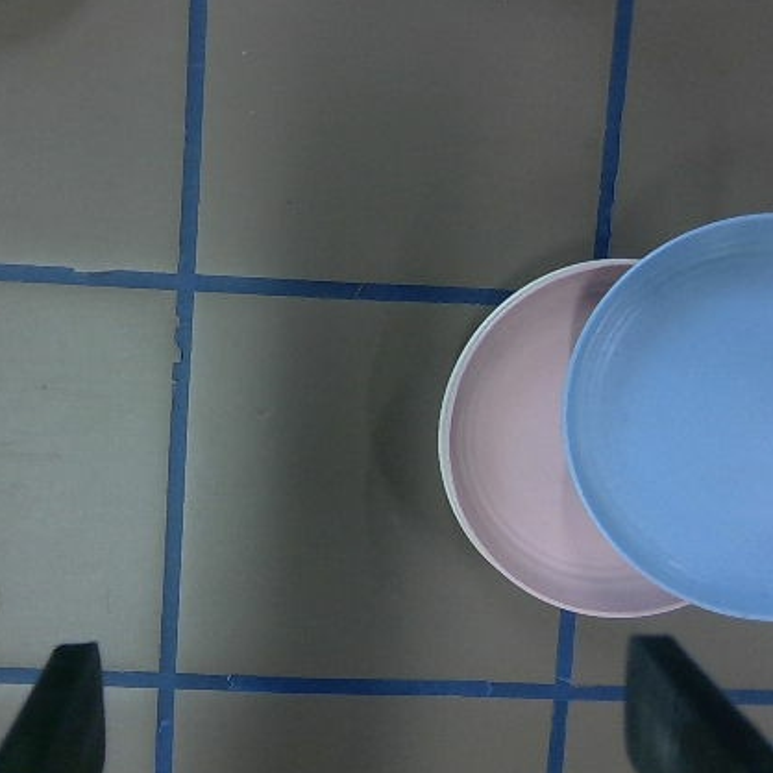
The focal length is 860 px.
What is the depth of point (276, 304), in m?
0.501
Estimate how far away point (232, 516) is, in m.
0.511
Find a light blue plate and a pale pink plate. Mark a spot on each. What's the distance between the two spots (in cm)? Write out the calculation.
Light blue plate: at (720, 417), depth ≈ 48.8 cm
Pale pink plate: at (518, 505), depth ≈ 50.8 cm
Difference across the image ≈ 12.3 cm
Depth difference = 50.8 − 48.8 = 2.0 cm
Straight-line distance = √(difference across the image² + depth difference²) = √(12.3² + 2.0²) = 12.5 cm
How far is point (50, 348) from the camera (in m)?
0.497
